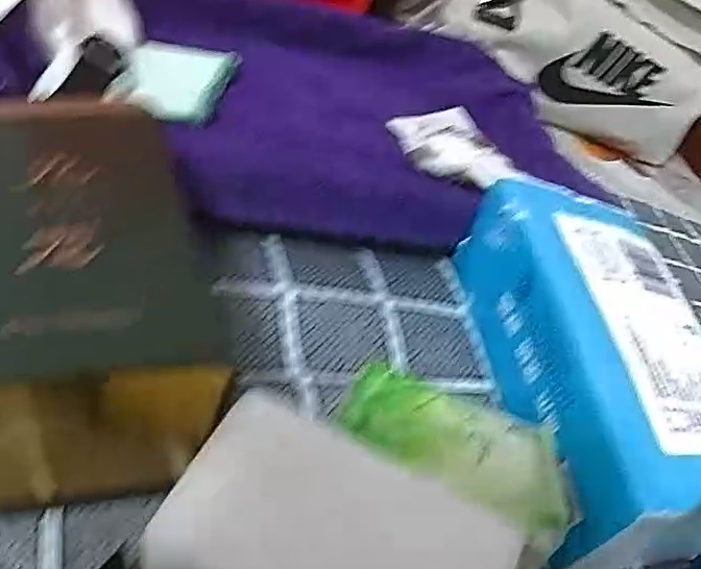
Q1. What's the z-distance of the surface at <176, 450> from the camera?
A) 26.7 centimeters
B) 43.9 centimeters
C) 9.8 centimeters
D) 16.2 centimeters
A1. D) 16.2 centimeters

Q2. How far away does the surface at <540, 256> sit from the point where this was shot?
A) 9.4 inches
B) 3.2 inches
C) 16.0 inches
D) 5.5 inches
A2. A) 9.4 inches

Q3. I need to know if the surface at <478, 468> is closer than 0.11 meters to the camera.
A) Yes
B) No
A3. B) No

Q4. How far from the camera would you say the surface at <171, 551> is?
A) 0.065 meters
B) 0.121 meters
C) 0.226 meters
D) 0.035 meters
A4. B) 0.121 meters

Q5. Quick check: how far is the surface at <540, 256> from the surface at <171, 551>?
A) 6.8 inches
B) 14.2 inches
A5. A) 6.8 inches

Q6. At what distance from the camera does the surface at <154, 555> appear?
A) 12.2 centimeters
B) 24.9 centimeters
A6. A) 12.2 centimeters

